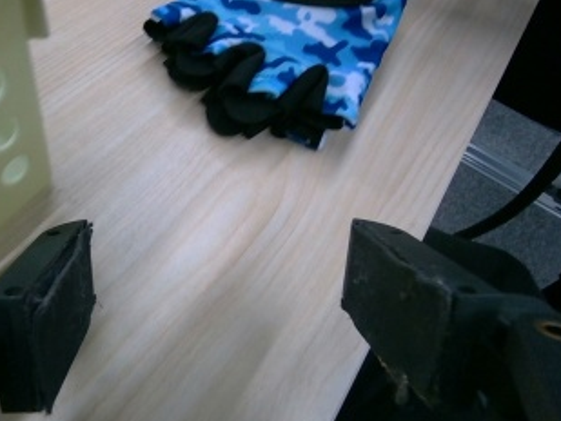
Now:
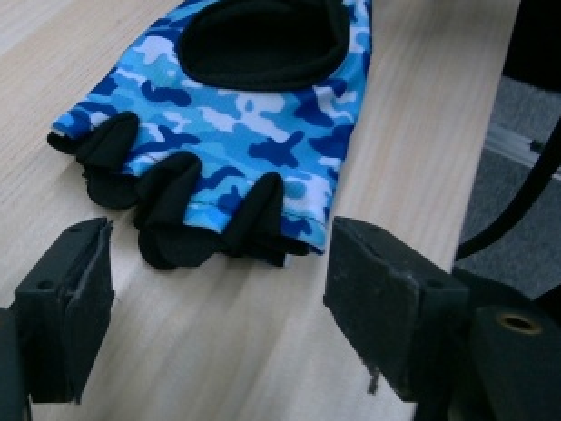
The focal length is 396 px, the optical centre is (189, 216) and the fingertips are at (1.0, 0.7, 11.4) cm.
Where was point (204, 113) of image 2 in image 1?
[270, 20]
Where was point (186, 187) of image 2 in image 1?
[253, 65]
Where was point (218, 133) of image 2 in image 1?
[280, 34]
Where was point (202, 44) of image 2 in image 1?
out of view
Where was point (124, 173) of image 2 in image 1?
[205, 52]
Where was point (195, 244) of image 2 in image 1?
[255, 107]
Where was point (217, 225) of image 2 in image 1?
[276, 90]
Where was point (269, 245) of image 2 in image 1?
[311, 122]
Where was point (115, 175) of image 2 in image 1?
[196, 55]
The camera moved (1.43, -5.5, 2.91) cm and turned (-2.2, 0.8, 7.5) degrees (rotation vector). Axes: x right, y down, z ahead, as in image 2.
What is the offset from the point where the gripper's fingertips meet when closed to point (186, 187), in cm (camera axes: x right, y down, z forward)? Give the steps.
Same point in image 1: (253, 65)
Lens distortion: small
With the camera's turn undone = (253, 65) rotated by (2.2, -0.8, -7.5) degrees = (227, 41)
Disparity in y = 41 − 187 = -146 px
Pixels from centre = 41 − 216 = -175 px
Depth = (focal length × move down − pixels from centre × move ahead) ÷ disparity = (396 × (-5.5) − (-175) × 2.91) ÷ (-146) = (-2178 − (-509.25)) ÷ (-146) = -1668.75 ÷ (-146) = 11.4 cm
Right of the camera = (x − centre x) × depth ÷ focal length = (186 − 189) × 11.4 ÷ 396 = -0.1 cm
Down from the camera = (y − centre y) × depth ÷ focal length = (187 − 216) × 11.4 ÷ 396 = -0.8 cm
Offset = (right, down, depth) − fingertips = (-0.1, -0.8, 11.4) − (1.0, 0.7, 11.4) = (-1.1, -1.5, 0.0) cm
Would the fingertips close on that exact spot? maybe
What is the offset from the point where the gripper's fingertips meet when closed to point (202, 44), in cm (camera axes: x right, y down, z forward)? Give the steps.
Same point in image 1: out of view, so can't triangulate
Depth ≈ 15.2 cm
Right of the camera = (x − centre x) × depth ÷ focal length = (202 − 189) × 15.2 ÷ 396 = 0.5 cm
Down from the camera = (y − centre y) × depth ÷ focal length = (44 − 216) × 15.2 ÷ 396 = -6.6 cm
Offset = (right, down, depth) − fingertips = (0.5, -6.6, 15.2) − (1.0, 0.7, 11.4) = (-0.5, -7.3, 3.8) cm
Would the fingertips close on that exact spot? no
